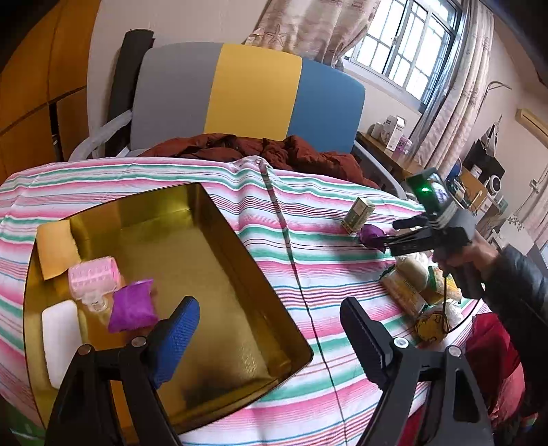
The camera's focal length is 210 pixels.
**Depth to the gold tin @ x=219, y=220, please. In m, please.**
Roughly 0.257 meters.

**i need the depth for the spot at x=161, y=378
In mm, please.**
Roughly 62 millimeters.

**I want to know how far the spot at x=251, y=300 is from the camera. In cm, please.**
Roughly 24.0 centimeters.

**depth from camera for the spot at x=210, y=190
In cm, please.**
Roughly 36.5 centimeters.

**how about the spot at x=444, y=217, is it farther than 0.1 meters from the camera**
Yes.

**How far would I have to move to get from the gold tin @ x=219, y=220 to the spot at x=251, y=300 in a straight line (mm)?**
Roughly 105 millimeters.

